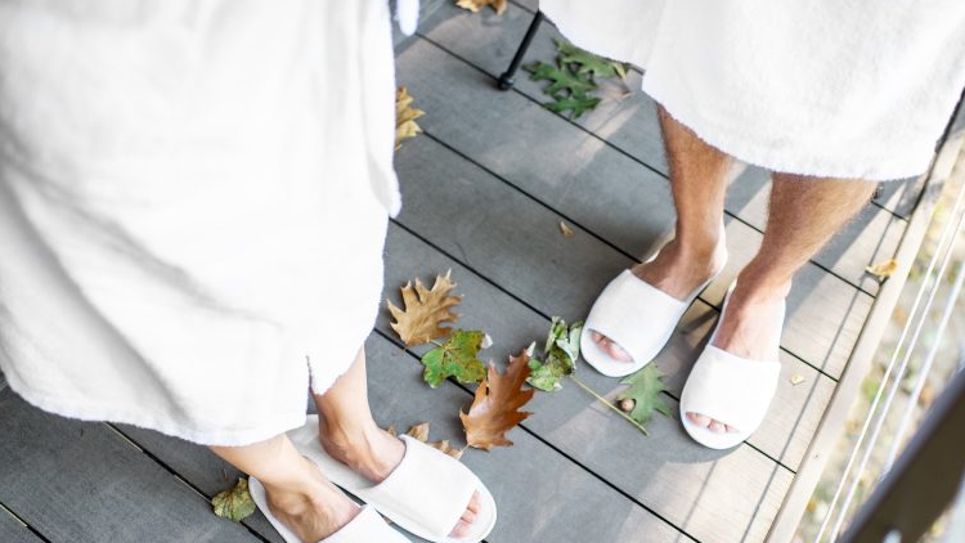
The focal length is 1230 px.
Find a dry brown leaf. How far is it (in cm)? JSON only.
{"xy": [498, 404], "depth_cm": 148.5}
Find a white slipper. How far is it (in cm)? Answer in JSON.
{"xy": [409, 488], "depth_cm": 139.1}
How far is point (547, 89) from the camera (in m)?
1.737
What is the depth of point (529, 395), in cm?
147.9
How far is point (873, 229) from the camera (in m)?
1.686
